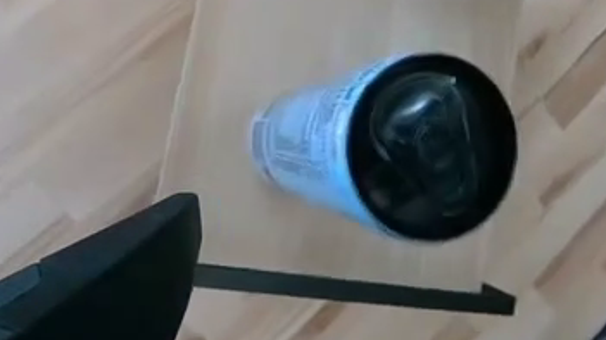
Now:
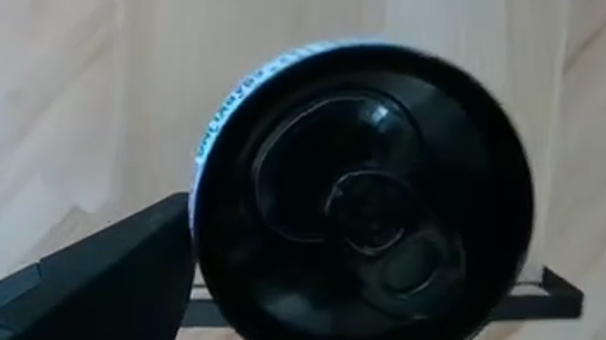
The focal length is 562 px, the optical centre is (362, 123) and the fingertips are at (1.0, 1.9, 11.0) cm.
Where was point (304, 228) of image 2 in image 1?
[397, 154]
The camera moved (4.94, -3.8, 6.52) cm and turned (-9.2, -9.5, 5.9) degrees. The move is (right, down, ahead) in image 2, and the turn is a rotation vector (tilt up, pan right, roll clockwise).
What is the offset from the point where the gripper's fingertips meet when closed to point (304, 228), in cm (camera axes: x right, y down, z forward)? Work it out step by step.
Match in image 1: (397, 154)
Lens distortion: small
Without the rotation = (397, 154) rotated by (9.2, 9.5, -5.9) degrees = (491, 54)
Shift in x = 491 - 304 = 187 px
Pixels from centre = 491 - 362 = 129 px
Depth = (focal length × move right - pixels from centre × move ahead) / shift = (562 × 4.94 - 129 × 6.52) / 187 = (2776.28 - 841.08) / 187 = 1935.2 / 187 = 10.3 cm
Right of the camera = (x - centre x) × depth / focal length = (304 - 362) × 10.3 / 562 = -1.1 cm
Down from the camera = (y - centre y) × depth / focal length = (228 - 123) × 10.3 / 562 = 1.9 cm
From the fingertips = (right, down, depth) - fingertips = (-1.1, 1.9, 10.3) - (1.0, 1.9, 11.0) = (-2.1, 0.0, -0.7) cm
Between the fingers? maybe
